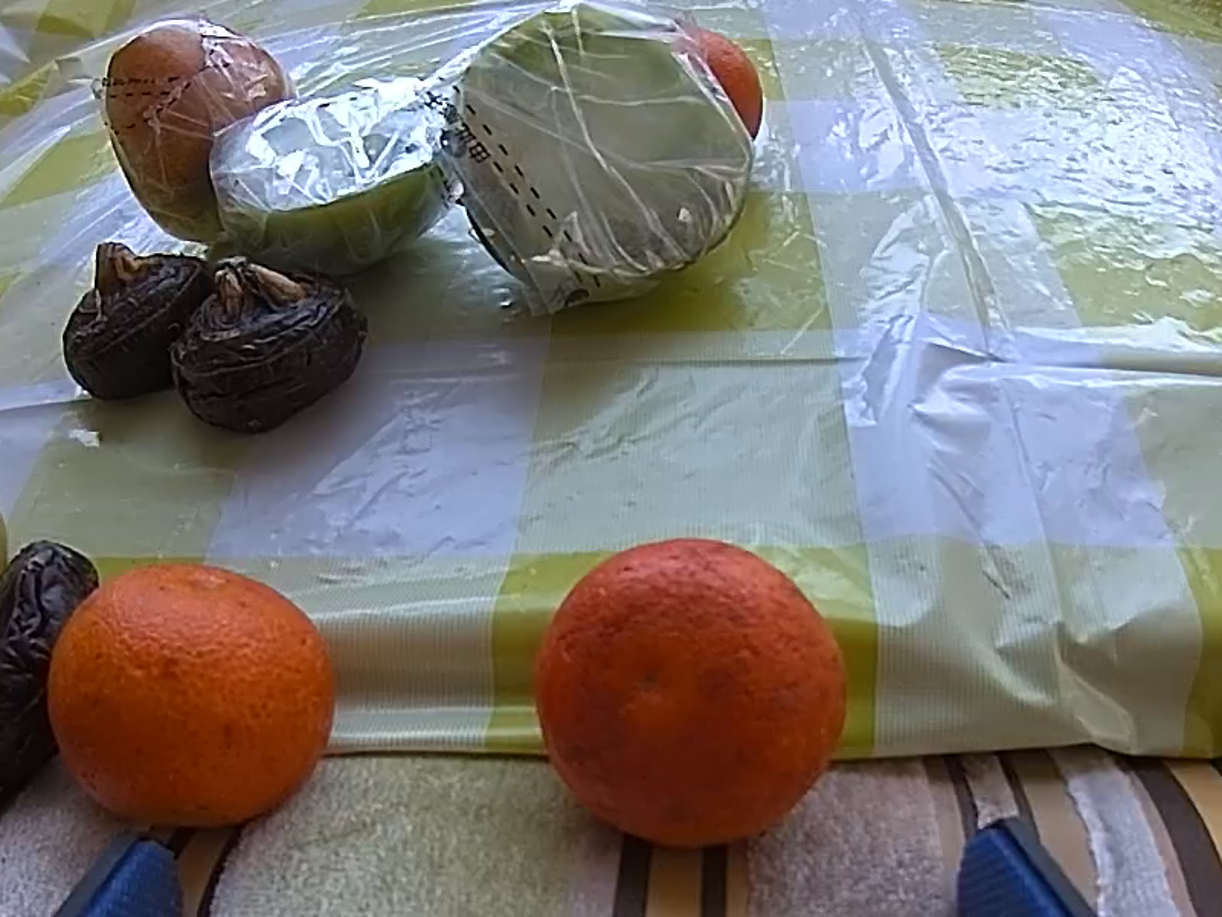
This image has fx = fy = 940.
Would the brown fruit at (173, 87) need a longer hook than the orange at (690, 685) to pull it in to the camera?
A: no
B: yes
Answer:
B
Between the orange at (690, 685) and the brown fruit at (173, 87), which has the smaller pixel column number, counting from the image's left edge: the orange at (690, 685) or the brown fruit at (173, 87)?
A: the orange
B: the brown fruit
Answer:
B
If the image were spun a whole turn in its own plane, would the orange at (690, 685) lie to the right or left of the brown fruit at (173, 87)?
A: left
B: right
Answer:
B
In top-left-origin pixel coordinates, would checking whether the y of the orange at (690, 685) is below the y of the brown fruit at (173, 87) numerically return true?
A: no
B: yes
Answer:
A
